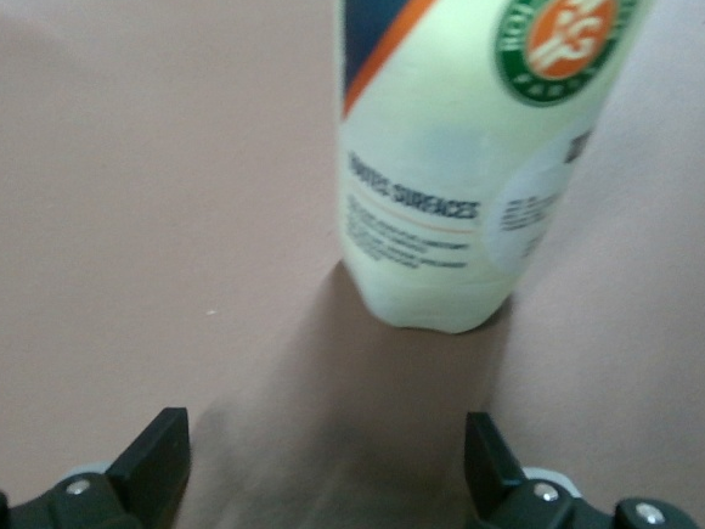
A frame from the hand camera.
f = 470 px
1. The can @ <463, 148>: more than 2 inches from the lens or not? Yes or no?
yes
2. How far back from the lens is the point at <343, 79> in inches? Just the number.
4.9
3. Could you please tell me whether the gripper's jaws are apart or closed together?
The gripper's jaws are apart, with a wide gap between them.
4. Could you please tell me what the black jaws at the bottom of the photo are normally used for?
They are normally used for grasping and holding objects.
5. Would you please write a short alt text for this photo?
A pale bottle with a green and orange round logo stands on a plain, light surface in front of two black gripper jaws.
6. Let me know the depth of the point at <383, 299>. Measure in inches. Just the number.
6.8
